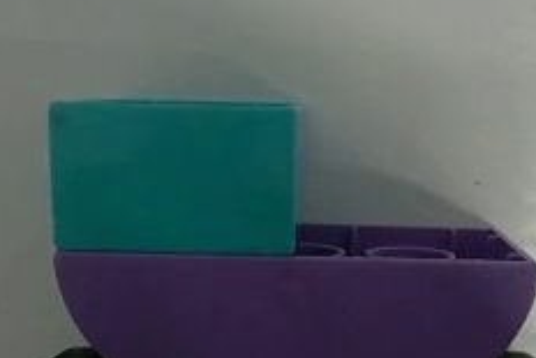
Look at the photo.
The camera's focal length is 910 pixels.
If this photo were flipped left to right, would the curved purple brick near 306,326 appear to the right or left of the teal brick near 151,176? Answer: left
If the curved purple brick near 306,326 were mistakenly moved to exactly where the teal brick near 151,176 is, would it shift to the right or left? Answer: left
